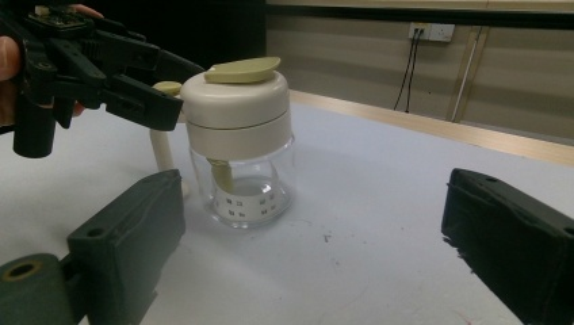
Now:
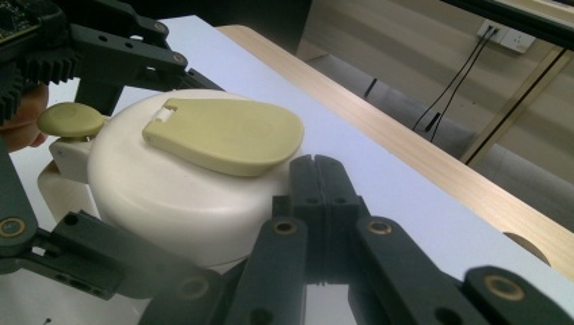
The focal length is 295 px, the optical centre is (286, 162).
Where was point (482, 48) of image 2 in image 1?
[416, 47]
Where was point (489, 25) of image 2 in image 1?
[414, 28]
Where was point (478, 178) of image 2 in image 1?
[428, 119]
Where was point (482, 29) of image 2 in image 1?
[411, 32]
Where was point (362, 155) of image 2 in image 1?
[334, 122]
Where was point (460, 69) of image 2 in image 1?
[406, 69]
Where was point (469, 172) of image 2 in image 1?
[420, 118]
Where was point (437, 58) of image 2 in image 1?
[385, 66]
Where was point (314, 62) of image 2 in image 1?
hidden
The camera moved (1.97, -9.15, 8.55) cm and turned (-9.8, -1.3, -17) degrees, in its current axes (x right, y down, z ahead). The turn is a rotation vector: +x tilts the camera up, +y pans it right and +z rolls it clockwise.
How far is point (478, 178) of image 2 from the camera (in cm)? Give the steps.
In image 1: (428, 119)
Lens distortion: small
With the camera's turn undone = (428, 119) rotated by (9.8, 1.3, 17) degrees = (455, 113)
Disparity in y = 113 - 178 = -65 px
Pixels from centre = 113 - 162 = -49 px
Depth = (focal length · move down - pixels from centre · move ahead) / disparity = (295 · (-9.15) - (-49) · 8.55) / (-65) = (-2699.25 - (-418.95)) / (-65) = -2280.3 / (-65) = 35.1 cm
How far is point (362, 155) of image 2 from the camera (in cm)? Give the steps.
In image 1: (334, 122)
Lens distortion: small
With the camera's turn undone = (334, 122) rotated by (9.8, 1.3, 17) degrees = (360, 87)
Disparity in y = 87 - 155 = -68 px
Pixels from centre = 87 - 162 = -75 px
Depth = (focal length · move down - pixels from centre · move ahead) / disparity = (295 · (-9.15) - (-75) · 8.55) / (-68) = (-2699.25 - (-641.25)) / (-68) = -2058 / (-68) = 30.3 cm
